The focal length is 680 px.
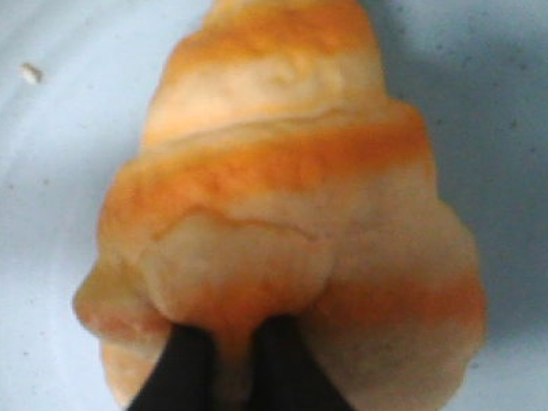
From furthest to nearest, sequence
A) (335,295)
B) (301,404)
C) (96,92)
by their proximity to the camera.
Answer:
1. (96,92)
2. (335,295)
3. (301,404)

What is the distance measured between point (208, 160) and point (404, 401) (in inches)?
2.29

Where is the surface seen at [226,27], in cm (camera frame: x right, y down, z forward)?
(-0.9, -3.6, 13.5)

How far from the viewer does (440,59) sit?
0.485ft

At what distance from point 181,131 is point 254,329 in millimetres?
44

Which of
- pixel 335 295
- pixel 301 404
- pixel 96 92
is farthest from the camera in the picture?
pixel 96 92

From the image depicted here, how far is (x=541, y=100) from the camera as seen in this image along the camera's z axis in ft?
0.49

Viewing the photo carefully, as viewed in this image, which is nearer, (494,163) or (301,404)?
(301,404)

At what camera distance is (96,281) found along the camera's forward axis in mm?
129

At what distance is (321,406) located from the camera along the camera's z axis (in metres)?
0.09

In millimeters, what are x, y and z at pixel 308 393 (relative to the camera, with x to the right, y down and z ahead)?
(4, 24, 88)

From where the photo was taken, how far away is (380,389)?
12.9 cm

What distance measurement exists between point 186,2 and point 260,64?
27 millimetres

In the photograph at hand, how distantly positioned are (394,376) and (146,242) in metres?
0.05

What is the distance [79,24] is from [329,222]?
0.219ft

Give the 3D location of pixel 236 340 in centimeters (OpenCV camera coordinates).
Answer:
(-0.6, 2.2, 11.3)

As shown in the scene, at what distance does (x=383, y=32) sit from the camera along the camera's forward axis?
147mm

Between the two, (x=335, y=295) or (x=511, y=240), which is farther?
(x=511, y=240)

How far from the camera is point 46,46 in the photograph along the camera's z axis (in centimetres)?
14.0

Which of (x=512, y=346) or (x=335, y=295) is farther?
(x=512, y=346)

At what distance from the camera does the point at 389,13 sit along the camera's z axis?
0.14 meters

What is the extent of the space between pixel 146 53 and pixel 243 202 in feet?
0.15

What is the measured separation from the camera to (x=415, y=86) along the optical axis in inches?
5.88
